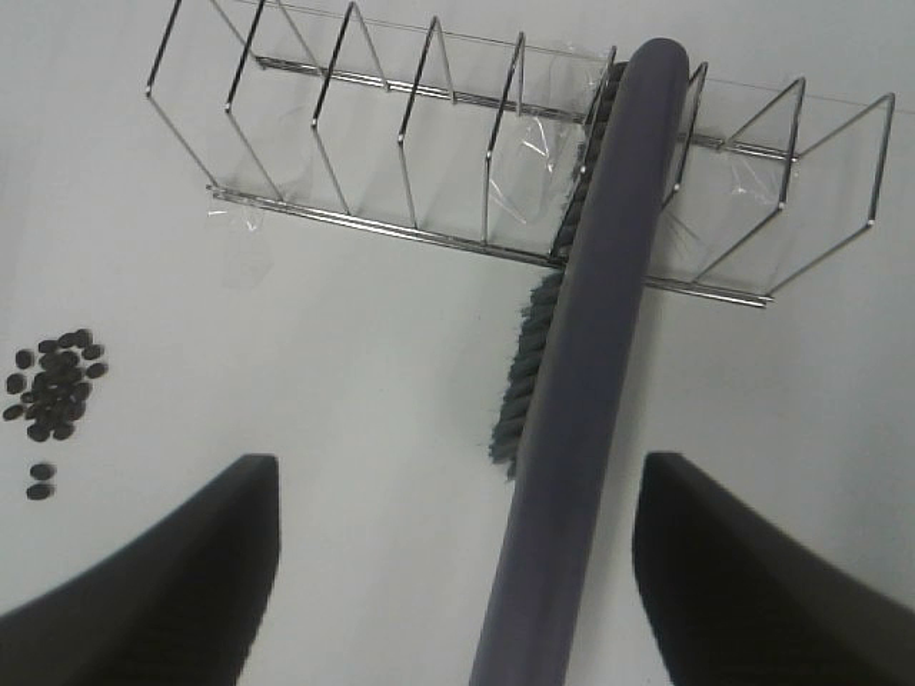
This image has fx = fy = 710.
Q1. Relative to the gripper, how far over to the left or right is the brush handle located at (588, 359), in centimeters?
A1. 5.0 cm right

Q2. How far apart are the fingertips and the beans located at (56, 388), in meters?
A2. 0.334 m

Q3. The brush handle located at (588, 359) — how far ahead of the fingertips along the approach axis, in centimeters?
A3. 13.7 cm

